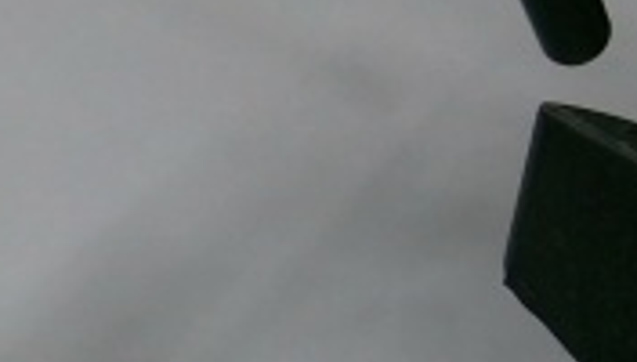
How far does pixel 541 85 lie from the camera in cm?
34.2

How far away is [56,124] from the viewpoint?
225mm

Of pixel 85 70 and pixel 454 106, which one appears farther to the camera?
pixel 454 106

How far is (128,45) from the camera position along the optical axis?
260 millimetres

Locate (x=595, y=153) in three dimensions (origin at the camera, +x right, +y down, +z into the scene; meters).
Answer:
(0.031, -0.003, 0.098)

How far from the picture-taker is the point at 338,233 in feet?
0.795

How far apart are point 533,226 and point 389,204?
0.151 metres

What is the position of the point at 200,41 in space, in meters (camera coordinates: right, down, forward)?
(-0.042, -0.049, 0.276)

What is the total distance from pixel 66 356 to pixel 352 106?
0.472ft

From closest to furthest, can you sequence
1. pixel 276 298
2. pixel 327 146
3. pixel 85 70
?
pixel 276 298 < pixel 85 70 < pixel 327 146

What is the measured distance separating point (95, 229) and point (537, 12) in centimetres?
12.3

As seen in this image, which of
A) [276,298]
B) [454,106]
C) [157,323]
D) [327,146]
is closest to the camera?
[157,323]

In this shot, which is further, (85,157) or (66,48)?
(66,48)

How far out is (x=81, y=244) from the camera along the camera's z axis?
20.2 centimetres

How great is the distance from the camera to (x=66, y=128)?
0.226m

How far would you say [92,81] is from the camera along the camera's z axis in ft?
0.796

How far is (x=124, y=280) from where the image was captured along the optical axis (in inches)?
7.88

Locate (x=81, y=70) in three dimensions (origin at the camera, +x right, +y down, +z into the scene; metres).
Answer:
(-0.076, -0.036, 0.244)

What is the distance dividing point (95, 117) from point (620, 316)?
17.4cm

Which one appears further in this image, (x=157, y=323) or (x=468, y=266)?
(x=468, y=266)

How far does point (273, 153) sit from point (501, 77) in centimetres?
12.1

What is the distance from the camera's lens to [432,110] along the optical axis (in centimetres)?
30.2

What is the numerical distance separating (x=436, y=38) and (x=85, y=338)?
0.205 meters
